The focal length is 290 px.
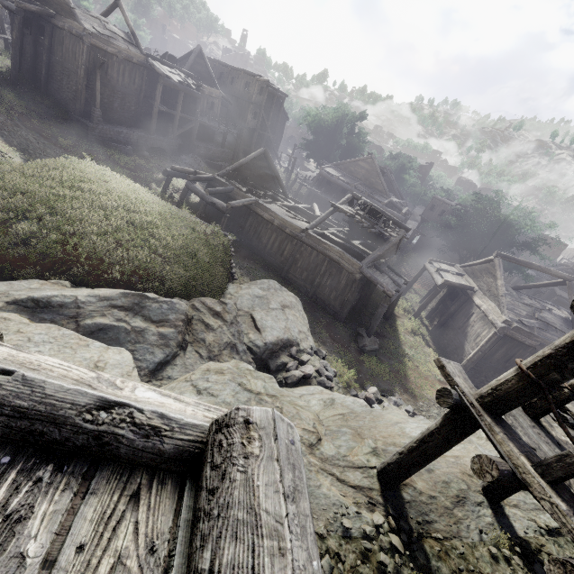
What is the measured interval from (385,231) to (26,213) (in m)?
17.3

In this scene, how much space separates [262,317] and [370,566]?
9893 mm

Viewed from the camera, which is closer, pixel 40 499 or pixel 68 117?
pixel 40 499

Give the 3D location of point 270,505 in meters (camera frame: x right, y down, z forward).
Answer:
(-0.06, 0.84, 1.11)

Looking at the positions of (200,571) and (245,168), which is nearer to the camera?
(200,571)

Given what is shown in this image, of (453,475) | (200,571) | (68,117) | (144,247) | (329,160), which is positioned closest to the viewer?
(200,571)

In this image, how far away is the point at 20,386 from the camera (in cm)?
123

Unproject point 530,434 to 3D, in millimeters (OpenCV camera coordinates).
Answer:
(3478, 2115, 4129)

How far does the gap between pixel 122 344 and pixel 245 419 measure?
7930 millimetres

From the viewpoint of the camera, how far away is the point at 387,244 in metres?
19.0

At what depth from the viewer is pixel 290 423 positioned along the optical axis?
155cm

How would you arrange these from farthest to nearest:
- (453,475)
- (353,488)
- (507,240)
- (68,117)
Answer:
(507,240), (68,117), (453,475), (353,488)

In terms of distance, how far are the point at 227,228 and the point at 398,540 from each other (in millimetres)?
20684

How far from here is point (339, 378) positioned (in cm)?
1382

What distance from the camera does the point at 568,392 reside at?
167 inches

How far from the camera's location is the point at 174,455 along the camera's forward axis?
1419 mm

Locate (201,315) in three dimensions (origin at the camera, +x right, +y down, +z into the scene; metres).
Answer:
(-3.09, 1.04, 10.37)

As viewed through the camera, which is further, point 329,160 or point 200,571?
point 329,160

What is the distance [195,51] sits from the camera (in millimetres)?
32117

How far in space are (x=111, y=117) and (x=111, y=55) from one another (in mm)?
4594

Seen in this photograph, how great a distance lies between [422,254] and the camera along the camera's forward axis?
41709 mm

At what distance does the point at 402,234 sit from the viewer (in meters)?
19.7

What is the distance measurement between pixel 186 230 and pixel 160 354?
20.5ft
